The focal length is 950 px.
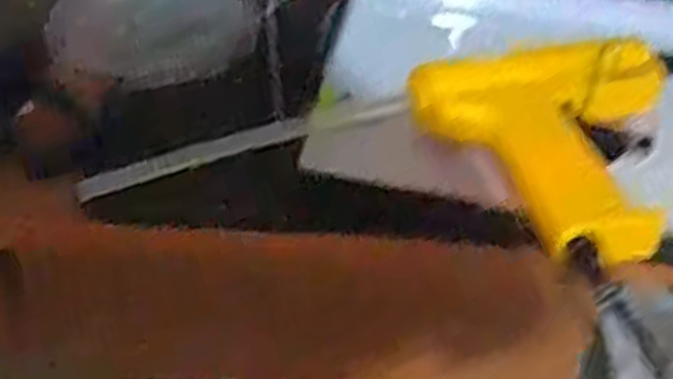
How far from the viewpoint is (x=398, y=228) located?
0.388 meters

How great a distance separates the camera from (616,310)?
0.783 meters

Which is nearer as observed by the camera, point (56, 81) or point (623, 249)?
point (623, 249)

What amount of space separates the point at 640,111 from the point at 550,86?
1.81 inches

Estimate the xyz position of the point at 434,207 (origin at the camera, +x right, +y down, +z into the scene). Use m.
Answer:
(0.039, 0.007, 0.378)

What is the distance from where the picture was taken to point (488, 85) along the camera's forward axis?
404 millimetres

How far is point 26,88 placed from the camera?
0.431 metres

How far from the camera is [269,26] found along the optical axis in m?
0.474

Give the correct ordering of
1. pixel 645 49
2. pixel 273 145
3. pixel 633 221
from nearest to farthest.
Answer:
pixel 633 221 < pixel 273 145 < pixel 645 49

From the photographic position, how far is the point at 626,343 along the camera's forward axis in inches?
30.81

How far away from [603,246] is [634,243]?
0.012 metres

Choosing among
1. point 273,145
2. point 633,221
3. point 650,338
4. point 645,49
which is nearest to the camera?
point 633,221

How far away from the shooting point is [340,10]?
0.504 meters

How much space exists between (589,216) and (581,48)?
119 millimetres

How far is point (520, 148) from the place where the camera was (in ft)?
1.232

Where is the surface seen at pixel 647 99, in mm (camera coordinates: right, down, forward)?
(138, -40, 424)

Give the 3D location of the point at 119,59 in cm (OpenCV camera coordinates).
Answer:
(-10.1, -6.1, 44.3)

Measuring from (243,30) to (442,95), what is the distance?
119mm

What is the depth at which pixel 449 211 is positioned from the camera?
0.377 metres

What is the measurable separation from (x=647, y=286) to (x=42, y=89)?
21.10 inches

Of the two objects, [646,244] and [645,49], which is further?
[645,49]

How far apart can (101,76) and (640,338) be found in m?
0.527
